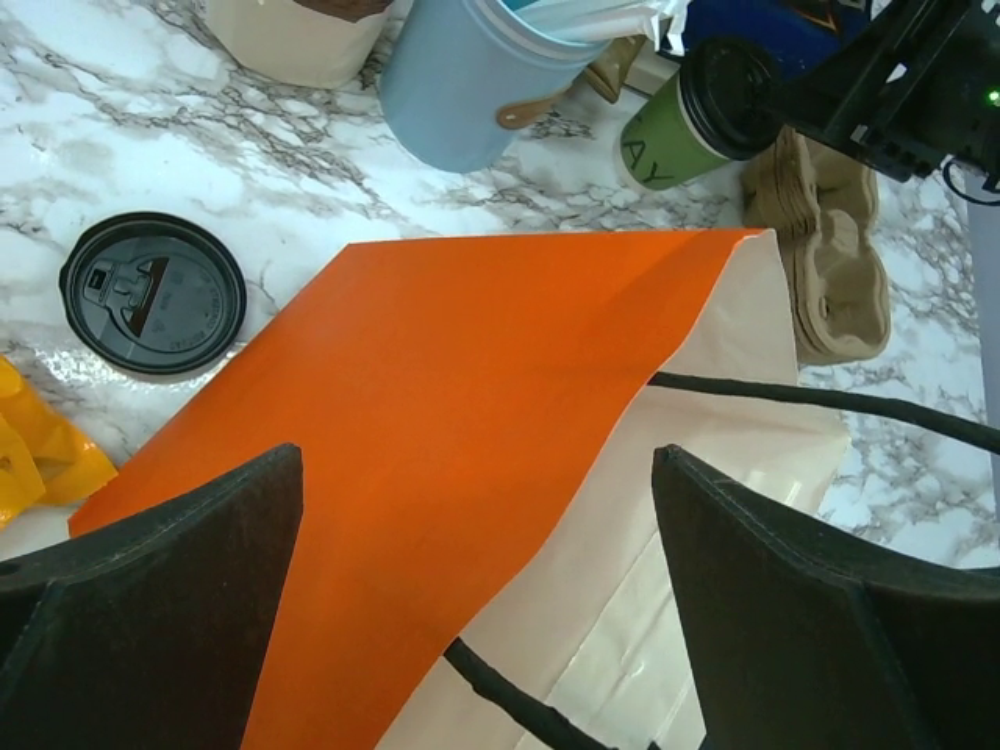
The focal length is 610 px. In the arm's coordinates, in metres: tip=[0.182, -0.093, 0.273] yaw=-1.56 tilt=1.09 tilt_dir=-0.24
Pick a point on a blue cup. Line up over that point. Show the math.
Blue cup: at (471, 77)
Where the gripper would land: (314, 471)
Offset right in the image ≈ 0.061 m
Offset up in the image ≈ 0.225 m
Image right, in the arm's axes = (cos(yaw), sin(yaw)) = (cos(-1.56), sin(-1.56)) = (0.011, -1.000)
Image up, in the arm's axes = (-sin(yaw), cos(yaw)) = (1.000, 0.011)
Move = offset right · image right + offset up · image up = 0.061 · (0.011, -1.000) + 0.225 · (1.000, 0.011) = (0.226, -0.059) m
Target = tip + move = (0.182, -0.093) + (0.226, -0.059) = (0.408, -0.152) m
Distance to move = √(0.226² + (-0.059)²) = 0.234 m
Already lined up (within 0.02 m)? 0.234 ≥ 0.02, so no
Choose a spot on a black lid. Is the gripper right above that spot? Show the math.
Black lid: at (153, 289)
Where the gripper would land: (314, 471)
Offset right in the image ≈ -0.097 m
Offset up in the image ≈ 0.104 m
Image right, in the arm's axes = (cos(yaw), sin(yaw)) = (cos(-1.56), sin(-1.56)) = (0.011, -1.000)
Image up, in the arm's axes = (-sin(yaw), cos(yaw)) = (1.000, 0.011)
Move = offset right · image right + offset up · image up = -0.097 · (0.011, -1.000) + 0.104 · (1.000, 0.011) = (0.103, 0.098) m
Target = tip + move = (0.182, -0.093) + (0.103, 0.098) = (0.285, 0.005) m
Distance to move = √(0.103² + 0.098²) = 0.142 m
Lined up (within 0.02 m)? 0.142 ≥ 0.02, so no
